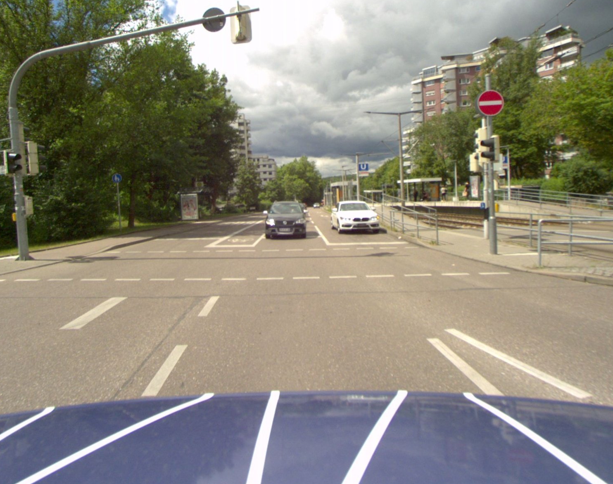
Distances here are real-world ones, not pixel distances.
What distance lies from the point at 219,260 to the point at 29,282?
4381 millimetres

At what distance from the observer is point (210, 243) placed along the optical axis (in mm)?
14697

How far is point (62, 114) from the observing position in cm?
1691

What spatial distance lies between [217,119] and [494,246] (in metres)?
25.6

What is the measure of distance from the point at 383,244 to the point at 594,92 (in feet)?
84.5

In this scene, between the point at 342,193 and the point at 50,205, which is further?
the point at 342,193

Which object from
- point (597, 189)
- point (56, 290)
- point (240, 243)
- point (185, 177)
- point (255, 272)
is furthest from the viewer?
point (597, 189)

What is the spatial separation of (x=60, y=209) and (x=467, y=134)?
63.9 m

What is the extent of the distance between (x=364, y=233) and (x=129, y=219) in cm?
1935

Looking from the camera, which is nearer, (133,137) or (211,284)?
(211,284)

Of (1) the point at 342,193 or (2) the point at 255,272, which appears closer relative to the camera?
(2) the point at 255,272

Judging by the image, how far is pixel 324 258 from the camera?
10.4 meters

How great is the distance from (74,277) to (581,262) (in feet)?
37.4

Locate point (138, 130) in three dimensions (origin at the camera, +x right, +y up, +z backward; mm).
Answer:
(-8677, 5695, -18107)

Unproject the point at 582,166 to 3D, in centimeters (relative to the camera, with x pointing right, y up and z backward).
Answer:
(2388, 684, -3463)

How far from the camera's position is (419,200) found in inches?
1923

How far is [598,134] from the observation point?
90.7ft

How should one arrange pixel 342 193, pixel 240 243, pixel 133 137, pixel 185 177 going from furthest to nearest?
pixel 342 193 > pixel 185 177 > pixel 133 137 > pixel 240 243

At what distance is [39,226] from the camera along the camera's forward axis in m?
15.4

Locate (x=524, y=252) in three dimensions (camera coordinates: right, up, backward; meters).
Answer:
(5.67, -0.22, -10.53)

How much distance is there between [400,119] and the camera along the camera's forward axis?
3562 cm

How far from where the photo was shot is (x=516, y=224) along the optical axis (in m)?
19.9

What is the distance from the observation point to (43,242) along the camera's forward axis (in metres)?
15.7
